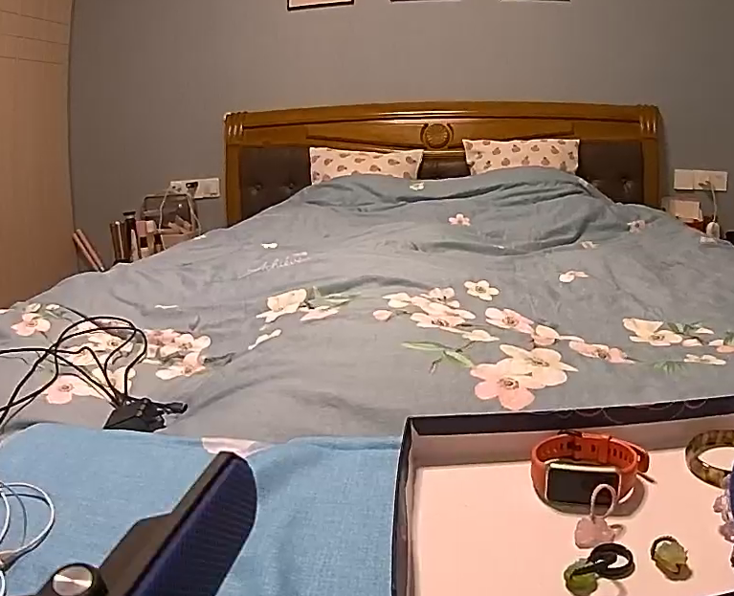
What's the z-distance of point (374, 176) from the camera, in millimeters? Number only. 2182
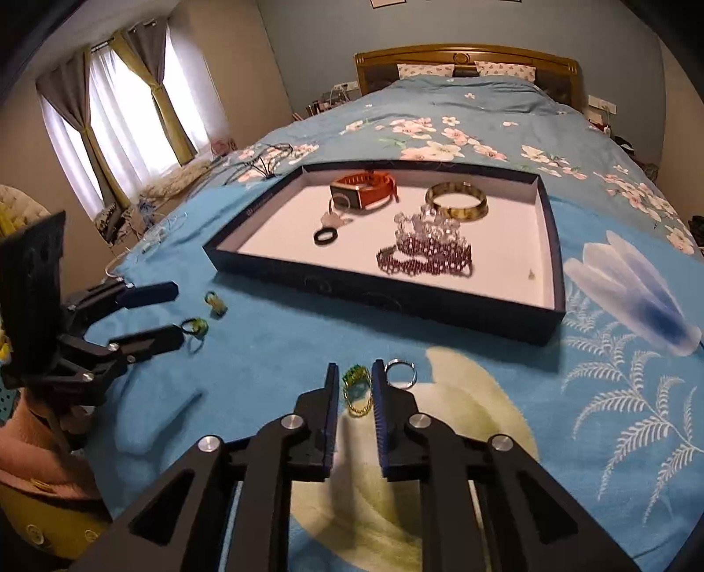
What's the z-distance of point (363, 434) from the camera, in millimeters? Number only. 127
